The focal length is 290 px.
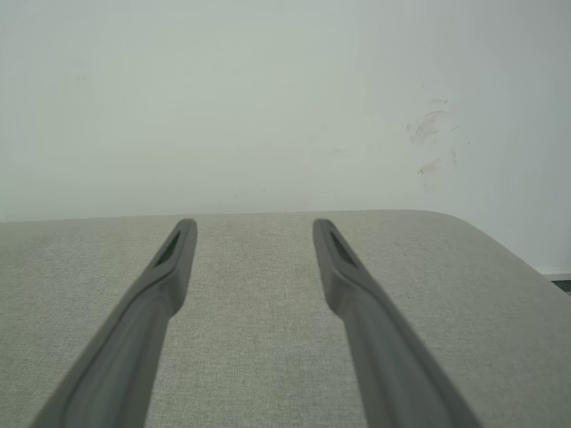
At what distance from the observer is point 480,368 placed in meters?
0.255

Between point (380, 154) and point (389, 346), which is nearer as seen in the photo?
point (389, 346)

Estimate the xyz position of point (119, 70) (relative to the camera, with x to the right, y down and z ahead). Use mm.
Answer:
(-349, -304, 564)

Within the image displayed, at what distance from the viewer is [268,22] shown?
55.3 centimetres

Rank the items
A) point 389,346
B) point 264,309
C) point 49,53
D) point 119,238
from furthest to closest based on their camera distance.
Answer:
point 49,53
point 119,238
point 264,309
point 389,346

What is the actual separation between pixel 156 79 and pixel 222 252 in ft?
1.414

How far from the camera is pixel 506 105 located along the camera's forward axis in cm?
65.0

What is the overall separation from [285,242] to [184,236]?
0.320 metres

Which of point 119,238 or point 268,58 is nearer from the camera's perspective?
point 119,238

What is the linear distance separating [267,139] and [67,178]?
19.77 inches

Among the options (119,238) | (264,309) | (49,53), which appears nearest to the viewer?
(264,309)

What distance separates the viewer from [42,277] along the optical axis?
32.3 cm

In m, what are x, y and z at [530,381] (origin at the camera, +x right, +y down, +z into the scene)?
(0.198, 0.136, 0.245)

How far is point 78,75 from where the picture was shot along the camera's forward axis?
1.835 feet

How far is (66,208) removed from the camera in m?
0.681

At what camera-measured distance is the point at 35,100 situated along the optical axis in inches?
22.46

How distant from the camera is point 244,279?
33.2 cm

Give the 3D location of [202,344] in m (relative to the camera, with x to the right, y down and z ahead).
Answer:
(-0.074, 0.117, 0.252)

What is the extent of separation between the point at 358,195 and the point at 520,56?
1.389 ft

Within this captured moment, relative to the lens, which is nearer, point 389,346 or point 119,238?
point 389,346

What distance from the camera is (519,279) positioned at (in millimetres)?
368

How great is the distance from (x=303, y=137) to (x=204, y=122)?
221mm

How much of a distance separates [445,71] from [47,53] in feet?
2.729
